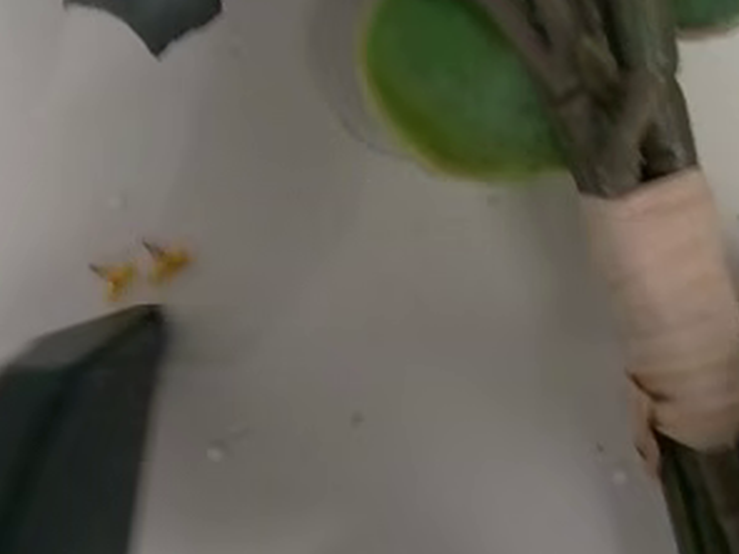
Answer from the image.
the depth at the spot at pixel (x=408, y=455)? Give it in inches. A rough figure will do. That's 4 inches.
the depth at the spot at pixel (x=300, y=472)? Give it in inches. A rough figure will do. That's 4 inches.
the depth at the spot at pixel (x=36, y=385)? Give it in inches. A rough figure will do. That's 3 inches.
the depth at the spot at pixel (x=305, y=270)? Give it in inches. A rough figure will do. That's 4 inches.
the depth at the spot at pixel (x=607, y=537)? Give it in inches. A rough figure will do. That's 4 inches.
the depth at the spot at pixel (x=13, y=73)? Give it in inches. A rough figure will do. That's 5 inches.
